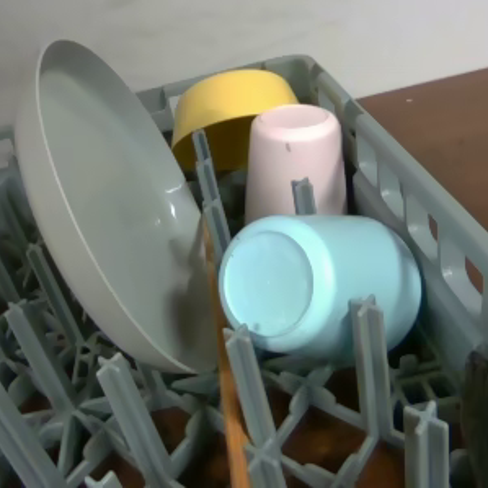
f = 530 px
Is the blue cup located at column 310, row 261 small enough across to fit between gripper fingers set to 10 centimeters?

Yes

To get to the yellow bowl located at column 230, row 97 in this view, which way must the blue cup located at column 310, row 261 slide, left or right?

Left

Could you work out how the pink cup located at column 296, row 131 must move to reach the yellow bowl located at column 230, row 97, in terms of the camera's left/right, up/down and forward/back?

Left by 3.7 centimeters, up by 3.4 centimeters, forward by 6.8 centimeters

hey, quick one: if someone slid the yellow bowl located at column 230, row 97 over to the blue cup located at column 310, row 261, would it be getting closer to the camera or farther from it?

Closer

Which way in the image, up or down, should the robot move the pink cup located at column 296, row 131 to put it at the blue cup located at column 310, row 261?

Down

